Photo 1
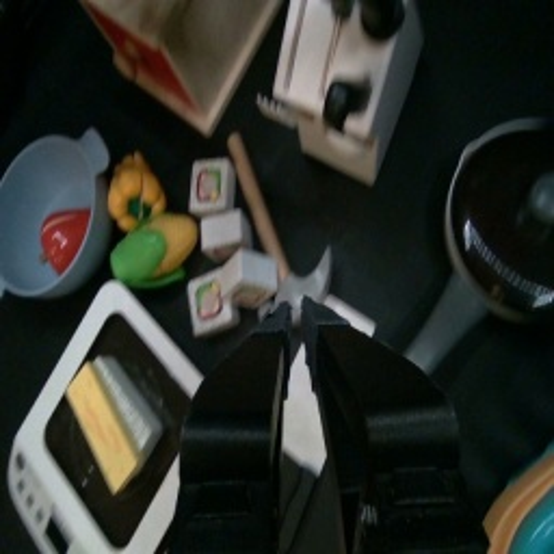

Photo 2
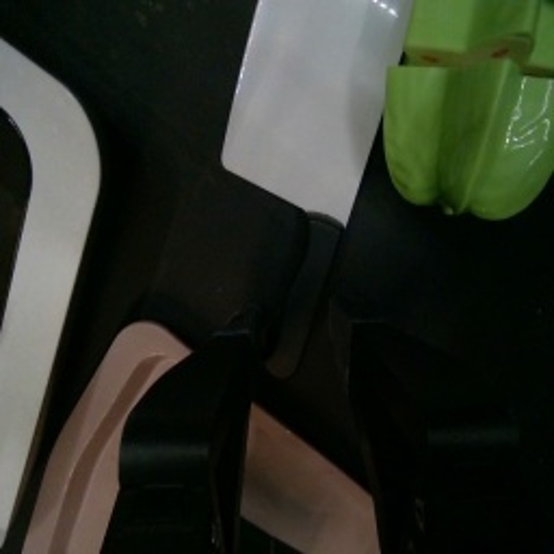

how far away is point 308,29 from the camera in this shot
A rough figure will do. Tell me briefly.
About 118 mm from the camera.

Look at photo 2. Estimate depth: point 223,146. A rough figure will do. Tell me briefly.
About 129 mm from the camera.

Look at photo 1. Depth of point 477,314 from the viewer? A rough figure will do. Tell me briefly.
Estimated at 280 mm.

